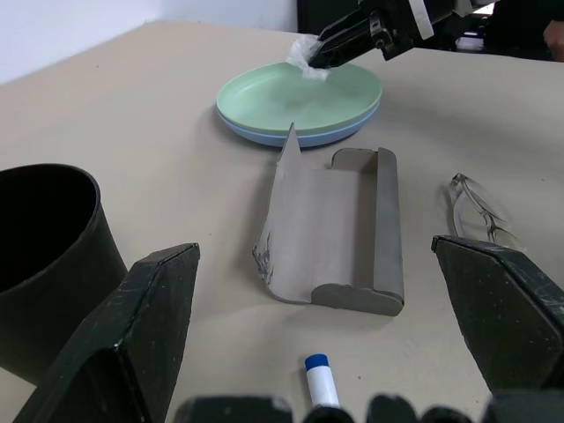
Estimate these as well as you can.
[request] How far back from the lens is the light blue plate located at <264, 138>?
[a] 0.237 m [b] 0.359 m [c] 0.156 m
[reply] b
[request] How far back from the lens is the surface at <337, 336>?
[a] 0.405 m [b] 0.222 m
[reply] b
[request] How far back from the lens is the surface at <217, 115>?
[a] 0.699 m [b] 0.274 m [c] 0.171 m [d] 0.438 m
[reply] d
